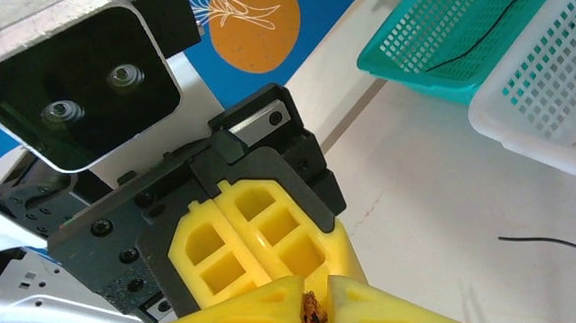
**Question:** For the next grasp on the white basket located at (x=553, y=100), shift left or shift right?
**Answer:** Right.

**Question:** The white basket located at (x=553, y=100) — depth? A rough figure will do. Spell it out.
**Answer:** Thirty-nine centimetres.

